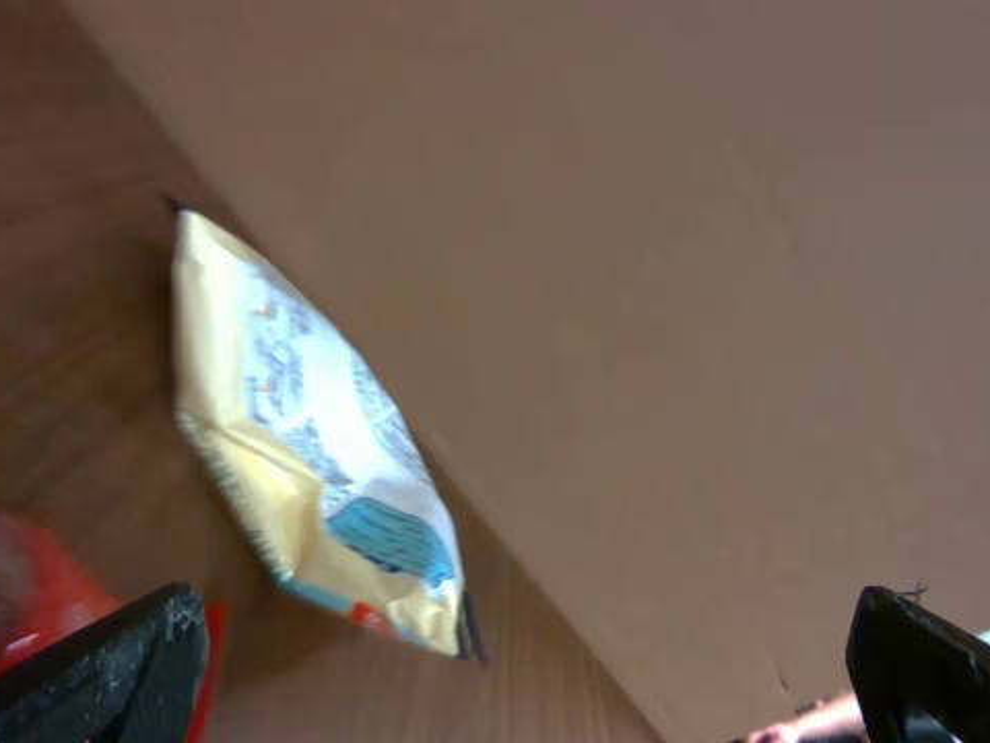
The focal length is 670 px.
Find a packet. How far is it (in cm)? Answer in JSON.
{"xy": [289, 420], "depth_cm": 27.6}
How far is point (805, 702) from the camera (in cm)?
55.8
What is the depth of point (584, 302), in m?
0.41
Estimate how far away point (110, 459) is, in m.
0.23
